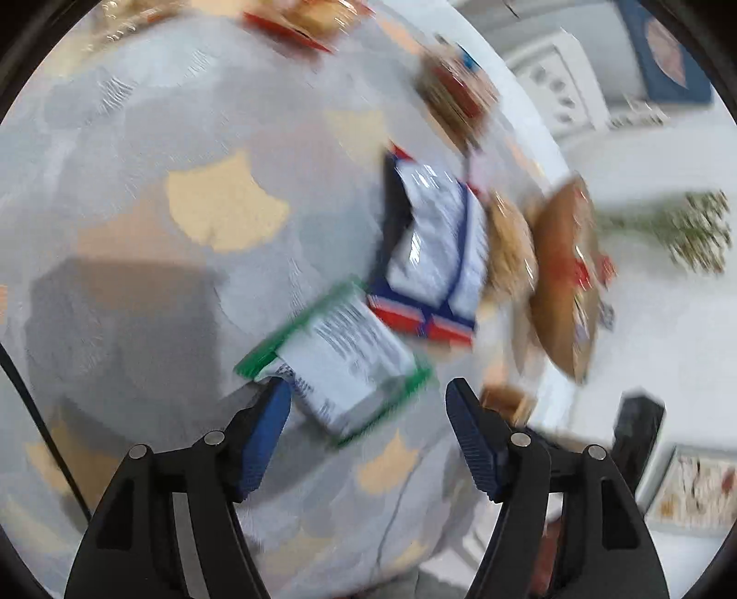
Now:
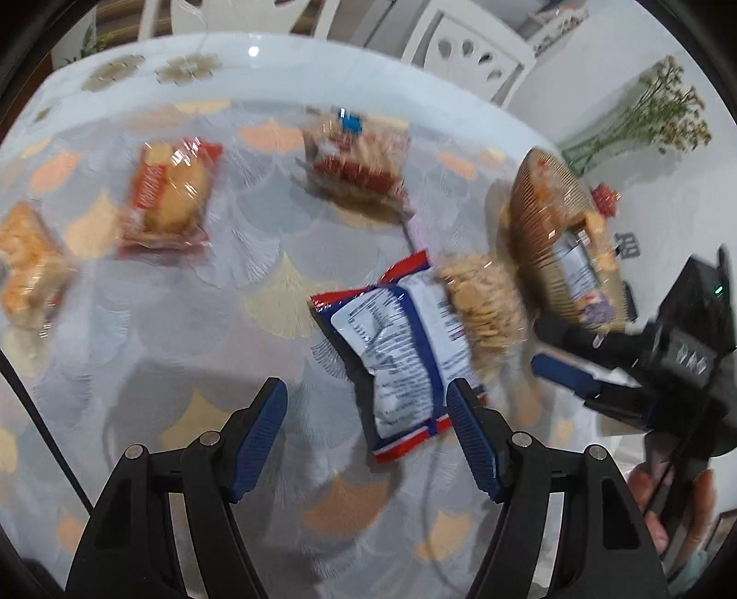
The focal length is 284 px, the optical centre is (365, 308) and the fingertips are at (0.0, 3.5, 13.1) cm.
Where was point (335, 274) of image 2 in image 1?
[410, 147]
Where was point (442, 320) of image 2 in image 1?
[478, 235]
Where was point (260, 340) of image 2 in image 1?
[328, 147]
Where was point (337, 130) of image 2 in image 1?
[459, 59]
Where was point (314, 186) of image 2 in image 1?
[418, 85]
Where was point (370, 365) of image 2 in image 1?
[416, 209]
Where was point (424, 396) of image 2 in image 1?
[444, 271]
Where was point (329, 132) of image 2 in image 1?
[452, 56]
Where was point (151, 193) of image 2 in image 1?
out of view
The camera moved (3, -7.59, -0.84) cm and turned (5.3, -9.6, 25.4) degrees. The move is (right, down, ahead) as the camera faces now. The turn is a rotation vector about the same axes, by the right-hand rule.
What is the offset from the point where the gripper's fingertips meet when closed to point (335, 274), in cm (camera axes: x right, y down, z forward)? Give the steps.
In image 1: (410, 147)
Lens distortion: too large to triangulate
Depth by eye ≈ 17.6 cm
Right of the camera = (x - centre x) · depth / focal length = (335 - 365) · 17.6 / 284 = -1.9 cm
Down from the camera = (y - centre y) · depth / focal length = (274 - 308) · 17.6 / 284 = -2.1 cm
Offset = (right, down, depth) - fingertips = (-1.9, -2.1, 17.6) - (0.0, 3.5, 13.1) = (-1.9, -5.6, 4.5) cm
Would the fingertips close on that exact spot? no
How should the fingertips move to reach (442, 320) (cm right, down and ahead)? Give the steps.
In image 1: (478, 235)
Lens distortion: too large to triangulate
Depth by eye ≈ 17.0 cm
Right of the camera ≈ 4.8 cm
Down from the camera ≈ 0.7 cm
Offset = (right, down, depth) - fingertips = (4.8, 0.7, 17.0) - (0.0, 3.5, 13.1) = (4.8, -2.8, 3.9) cm
Would the fingertips close on that exact spot? no
